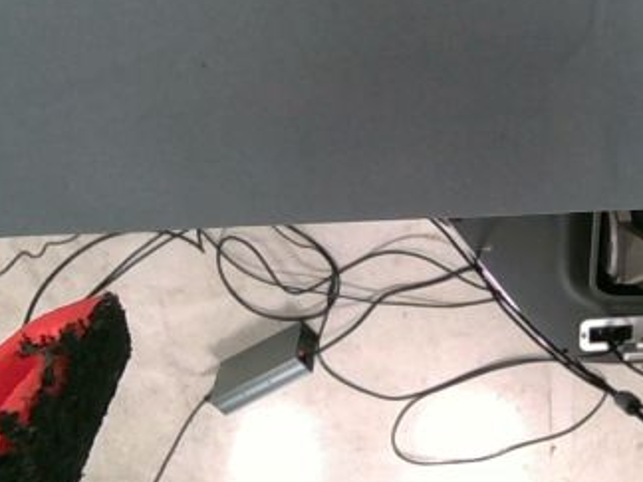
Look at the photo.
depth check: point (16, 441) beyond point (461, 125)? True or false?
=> False
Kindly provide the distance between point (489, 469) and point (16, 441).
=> 167.0 cm
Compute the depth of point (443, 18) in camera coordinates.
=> 22.9 cm
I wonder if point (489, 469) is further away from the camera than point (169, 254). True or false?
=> True
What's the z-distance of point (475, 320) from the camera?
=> 140.1 cm
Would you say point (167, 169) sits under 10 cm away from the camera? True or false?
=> False
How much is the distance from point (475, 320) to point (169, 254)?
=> 54.8 cm
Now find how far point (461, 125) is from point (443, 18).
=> 3.8 cm
